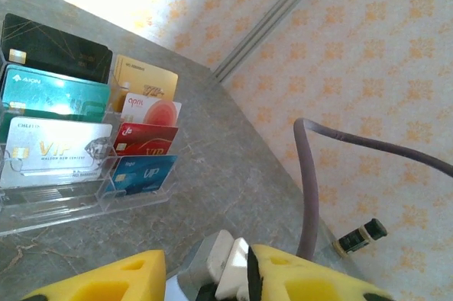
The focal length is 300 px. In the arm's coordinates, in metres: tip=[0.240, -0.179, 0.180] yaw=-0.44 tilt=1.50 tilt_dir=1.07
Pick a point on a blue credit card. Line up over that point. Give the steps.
Blue credit card: at (36, 93)
Spot straight below the gripper: below the image
Offset right in the image ≈ -0.097 m
Offset up in the image ≈ 0.145 m
Image right, in the arm's axes = (cos(yaw), sin(yaw)) = (cos(-0.44), sin(-0.44)) = (0.905, -0.426)
Image up, in the arm's axes = (-sin(yaw), cos(yaw)) = (0.426, 0.905)
Move = offset right × image right + offset up × image up = -0.097 × (0.905, -0.426) + 0.145 × (0.426, 0.905) = (-0.026, 0.173) m
New position = tip + move = (0.240, -0.179) + (-0.026, 0.173) = (0.214, -0.006) m
Distance to move = √((-0.026)² + 0.173²) = 0.175 m
Lined up already (within 0.02 m)? 0.175 ≥ 0.02, so no
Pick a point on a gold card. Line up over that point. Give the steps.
Gold card: at (141, 78)
Spot straight below the gripper: below the image
Offset right in the image ≈ -0.040 m
Offset up in the image ≈ 0.245 m
Image right, in the arm's axes = (cos(yaw), sin(yaw)) = (cos(-0.44), sin(-0.44)) = (0.905, -0.426)
Image up, in the arm's axes = (-sin(yaw), cos(yaw)) = (0.426, 0.905)
Move = offset right × image right + offset up × image up = -0.040 × (0.905, -0.426) + 0.245 × (0.426, 0.905) = (0.068, 0.239) m
New position = tip + move = (0.240, -0.179) + (0.068, 0.239) = (0.308, 0.060) m
Distance to move = √(0.068² + 0.239²) = 0.248 m
Lined up already (within 0.02 m)? 0.248 ≥ 0.02, so no
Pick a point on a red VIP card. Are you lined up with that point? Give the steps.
Red VIP card: at (137, 139)
Spot straight below the gripper: below the image
Offset right in the image ≈ -0.008 m
Offset up in the image ≈ 0.210 m
Image right, in the arm's axes = (cos(yaw), sin(yaw)) = (cos(-0.44), sin(-0.44)) = (0.905, -0.426)
Image up, in the arm's axes = (-sin(yaw), cos(yaw)) = (0.426, 0.905)
Move = offset right × image right + offset up × image up = -0.008 × (0.905, -0.426) + 0.210 × (0.426, 0.905) = (0.082, 0.193) m
New position = tip + move = (0.240, -0.179) + (0.082, 0.193) = (0.322, 0.014) m
Distance to move = √(0.082² + 0.193²) = 0.210 m
Lined up (within 0.02 m)? 0.210 ≥ 0.02, so no
